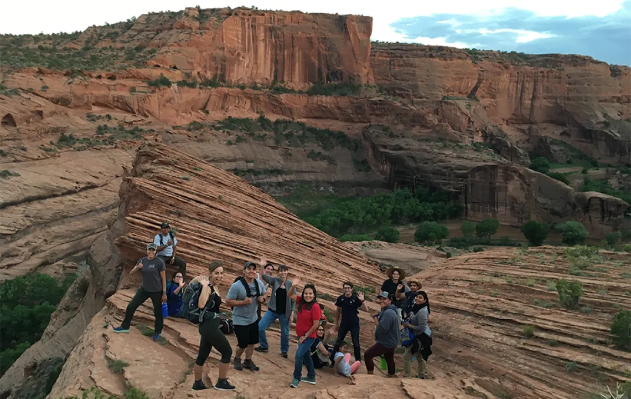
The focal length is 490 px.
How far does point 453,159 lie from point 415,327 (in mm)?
40202

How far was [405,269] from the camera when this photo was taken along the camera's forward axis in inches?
912

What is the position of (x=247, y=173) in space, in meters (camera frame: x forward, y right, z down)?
(45.62, -6.43, -2.42)

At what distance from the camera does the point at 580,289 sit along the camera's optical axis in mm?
9719

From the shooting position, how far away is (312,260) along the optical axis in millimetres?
13000

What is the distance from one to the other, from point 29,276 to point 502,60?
7166 cm

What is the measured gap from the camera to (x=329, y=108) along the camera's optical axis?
5772 cm

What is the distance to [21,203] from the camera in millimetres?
27047

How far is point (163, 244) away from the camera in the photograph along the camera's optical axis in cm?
898

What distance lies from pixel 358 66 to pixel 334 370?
57262mm

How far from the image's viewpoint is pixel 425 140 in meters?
51.4

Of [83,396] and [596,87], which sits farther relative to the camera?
[596,87]

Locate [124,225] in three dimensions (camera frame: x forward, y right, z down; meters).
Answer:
(11.71, -4.60, 0.63)

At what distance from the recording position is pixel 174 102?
4631cm

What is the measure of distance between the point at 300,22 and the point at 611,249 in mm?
49101

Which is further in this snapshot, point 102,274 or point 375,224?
point 375,224

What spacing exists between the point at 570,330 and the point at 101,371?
784 centimetres

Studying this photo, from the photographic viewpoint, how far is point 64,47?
4888cm

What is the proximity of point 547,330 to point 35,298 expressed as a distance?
820 inches

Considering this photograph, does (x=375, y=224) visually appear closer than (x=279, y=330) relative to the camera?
No

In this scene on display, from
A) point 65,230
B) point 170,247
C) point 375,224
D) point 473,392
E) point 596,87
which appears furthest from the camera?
point 596,87

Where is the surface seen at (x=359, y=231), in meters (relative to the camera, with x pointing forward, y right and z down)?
(39.06, 3.54, 2.56)

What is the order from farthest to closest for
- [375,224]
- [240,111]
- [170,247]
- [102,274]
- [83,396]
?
[240,111] > [375,224] > [102,274] > [170,247] > [83,396]
